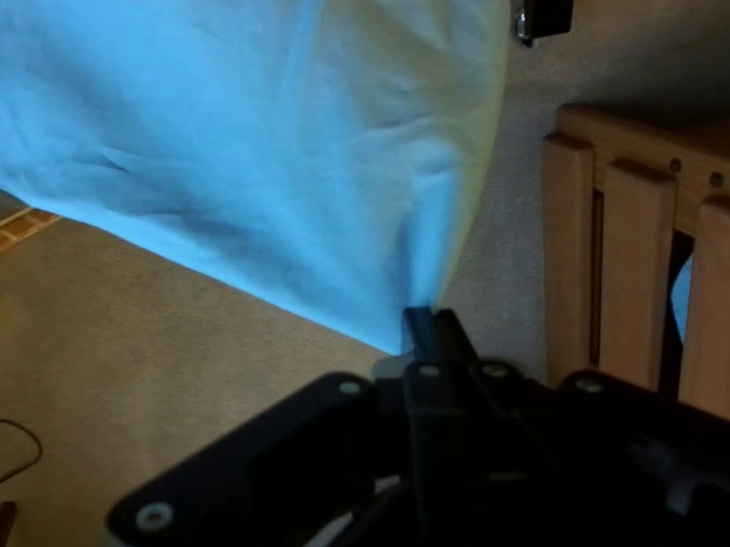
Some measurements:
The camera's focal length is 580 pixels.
From where this photo was taken, how far away is point column 592, row 266?
Options: 0.52 m | 1.13 m
-> 1.13 m
How far is point column 592, row 266 away from point column 467, row 41?
Options: 0.55 m | 0.30 m | 1.95 m | 1.04 m
-> 1.04 m
Of the two, point column 467, row 41 and point column 66, row 403, which one is farther back?
Options: point column 66, row 403 | point column 467, row 41
-> point column 66, row 403
I'm trying to tell which is farther from the camera, point column 567, row 351 or point column 550, row 48.
Options: point column 567, row 351 | point column 550, row 48
-> point column 567, row 351
What's the camera depth reading for point column 8, row 532?
Options: 0.48 m | 0.76 m | 0.30 m | 1.20 m
-> 1.20 m
Can you tell if point column 575, row 48 is more than 2.6 m away from the camera?
Options: No | Yes
-> No
